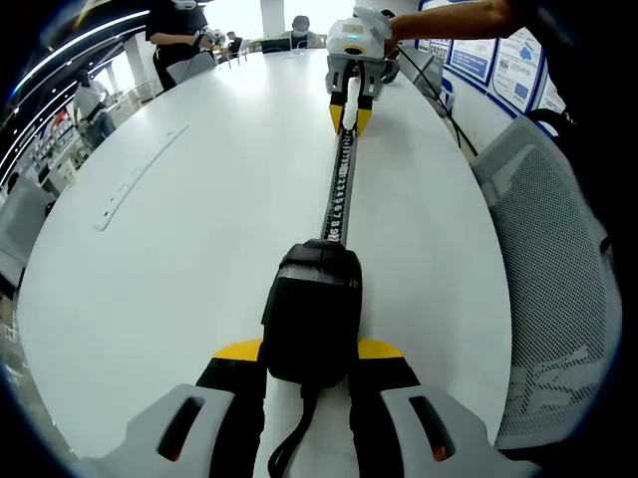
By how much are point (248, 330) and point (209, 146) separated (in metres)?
0.303

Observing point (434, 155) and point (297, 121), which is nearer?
point (434, 155)

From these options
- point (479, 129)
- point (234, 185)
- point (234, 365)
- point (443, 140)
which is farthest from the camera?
point (479, 129)

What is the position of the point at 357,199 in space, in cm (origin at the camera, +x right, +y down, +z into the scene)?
(4.8, -4.9, 23.3)

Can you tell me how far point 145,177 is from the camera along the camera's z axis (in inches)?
10.76

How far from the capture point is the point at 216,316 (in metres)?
0.163

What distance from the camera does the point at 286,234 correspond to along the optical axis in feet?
0.682

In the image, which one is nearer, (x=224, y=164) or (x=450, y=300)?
(x=450, y=300)

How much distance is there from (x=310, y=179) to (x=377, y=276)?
0.140 meters

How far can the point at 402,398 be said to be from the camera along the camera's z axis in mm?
54

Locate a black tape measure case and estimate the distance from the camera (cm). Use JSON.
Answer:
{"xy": [314, 310], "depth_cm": 8.4}

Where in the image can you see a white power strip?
(132, 181)

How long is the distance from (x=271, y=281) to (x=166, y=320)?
11.5 cm

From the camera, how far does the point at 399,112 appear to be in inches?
15.18

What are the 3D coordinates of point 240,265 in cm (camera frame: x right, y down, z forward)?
(-7.0, 2.2, 19.0)

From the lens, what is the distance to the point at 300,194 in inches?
9.32

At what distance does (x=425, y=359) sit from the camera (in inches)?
5.69

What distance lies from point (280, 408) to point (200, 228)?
0.197 m

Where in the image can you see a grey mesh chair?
(553, 289)

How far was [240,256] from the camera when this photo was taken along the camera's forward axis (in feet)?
0.638
